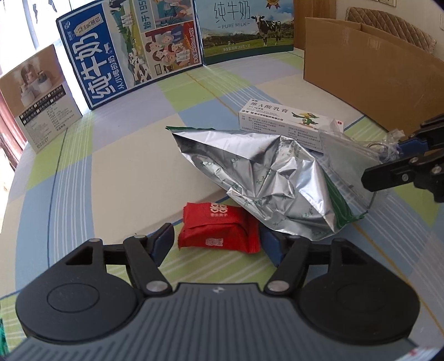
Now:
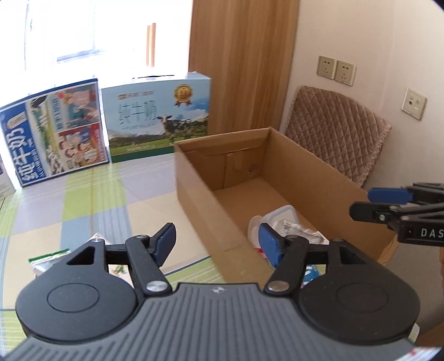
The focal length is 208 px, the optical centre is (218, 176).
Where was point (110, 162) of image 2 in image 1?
[203, 65]
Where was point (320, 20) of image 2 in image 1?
out of view
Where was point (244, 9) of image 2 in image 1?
out of view
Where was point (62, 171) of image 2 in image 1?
[148, 78]
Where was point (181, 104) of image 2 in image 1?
[271, 6]
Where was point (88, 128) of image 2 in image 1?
[181, 27]
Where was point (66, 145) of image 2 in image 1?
[155, 47]
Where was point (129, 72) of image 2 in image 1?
hidden
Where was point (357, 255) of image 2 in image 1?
on the gripper
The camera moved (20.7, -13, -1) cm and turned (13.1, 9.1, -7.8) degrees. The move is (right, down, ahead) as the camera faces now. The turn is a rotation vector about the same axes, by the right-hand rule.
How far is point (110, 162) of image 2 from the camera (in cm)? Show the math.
Same point in image 1: (203, 65)
Lens distortion: too large to triangulate
Depth ~ 49.7 cm
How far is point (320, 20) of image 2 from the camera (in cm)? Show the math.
Same point in image 1: out of view, so can't triangulate
Depth ~ 59.0 cm
